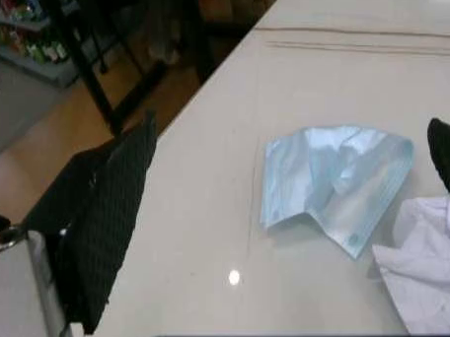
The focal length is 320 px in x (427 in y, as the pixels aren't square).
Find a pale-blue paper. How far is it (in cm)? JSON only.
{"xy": [335, 179], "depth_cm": 28.5}
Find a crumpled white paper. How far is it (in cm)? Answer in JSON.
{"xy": [439, 279], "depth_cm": 21.9}
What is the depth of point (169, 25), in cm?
194.8
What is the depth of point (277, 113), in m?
0.361
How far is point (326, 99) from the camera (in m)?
0.354
